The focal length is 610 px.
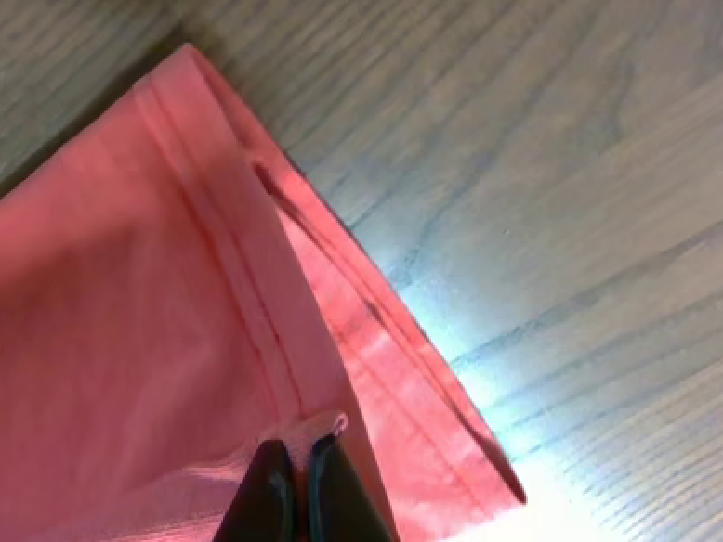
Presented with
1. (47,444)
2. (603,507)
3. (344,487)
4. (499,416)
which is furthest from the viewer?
(603,507)

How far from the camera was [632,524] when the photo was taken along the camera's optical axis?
25.4cm

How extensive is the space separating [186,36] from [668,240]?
16.2 cm

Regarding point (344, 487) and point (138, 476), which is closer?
point (344, 487)

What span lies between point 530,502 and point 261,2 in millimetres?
201

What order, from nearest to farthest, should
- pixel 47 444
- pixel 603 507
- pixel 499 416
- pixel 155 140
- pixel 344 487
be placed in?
pixel 344 487, pixel 155 140, pixel 47 444, pixel 499 416, pixel 603 507

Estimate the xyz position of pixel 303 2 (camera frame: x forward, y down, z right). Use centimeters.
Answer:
(15.6, -7.1, -1.5)

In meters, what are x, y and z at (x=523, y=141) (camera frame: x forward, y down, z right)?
(0.183, -0.038, 0.047)

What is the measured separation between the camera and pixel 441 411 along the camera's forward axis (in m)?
0.211

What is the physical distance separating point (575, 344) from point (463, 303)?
0.045 m

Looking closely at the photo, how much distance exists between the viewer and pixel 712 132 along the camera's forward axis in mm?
194

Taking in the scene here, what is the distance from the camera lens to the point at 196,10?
0.152 m

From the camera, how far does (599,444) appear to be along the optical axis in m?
0.234

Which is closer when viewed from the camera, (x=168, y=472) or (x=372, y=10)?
(x=372, y=10)

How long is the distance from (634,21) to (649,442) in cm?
15.2

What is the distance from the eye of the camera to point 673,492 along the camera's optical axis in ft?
0.823

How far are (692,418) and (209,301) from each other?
0.606ft

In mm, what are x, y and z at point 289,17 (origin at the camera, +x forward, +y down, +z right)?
(157, -67, -19)

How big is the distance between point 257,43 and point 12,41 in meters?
0.063

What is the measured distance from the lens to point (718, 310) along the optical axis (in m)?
0.221

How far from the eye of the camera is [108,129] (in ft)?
0.512

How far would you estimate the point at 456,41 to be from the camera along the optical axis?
16.8 cm

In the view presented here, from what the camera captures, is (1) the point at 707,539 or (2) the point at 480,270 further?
(1) the point at 707,539
